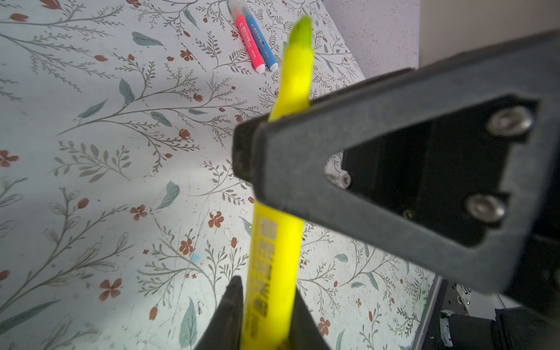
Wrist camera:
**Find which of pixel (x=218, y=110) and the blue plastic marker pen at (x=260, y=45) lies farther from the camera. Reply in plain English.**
The blue plastic marker pen at (x=260, y=45) is farther.

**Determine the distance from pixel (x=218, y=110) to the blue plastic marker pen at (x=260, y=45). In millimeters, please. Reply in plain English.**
approx 157mm

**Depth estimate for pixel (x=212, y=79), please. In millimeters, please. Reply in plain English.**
Close to 265mm.

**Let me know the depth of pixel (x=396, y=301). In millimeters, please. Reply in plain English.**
Approximately 303mm.

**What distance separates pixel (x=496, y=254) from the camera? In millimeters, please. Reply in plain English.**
Pixel (x=496, y=254) sits about 61mm away.

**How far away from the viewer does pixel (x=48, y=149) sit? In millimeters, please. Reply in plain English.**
I'd estimate 154mm.

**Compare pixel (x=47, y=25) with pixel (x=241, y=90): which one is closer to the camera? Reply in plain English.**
Pixel (x=47, y=25) is closer to the camera.

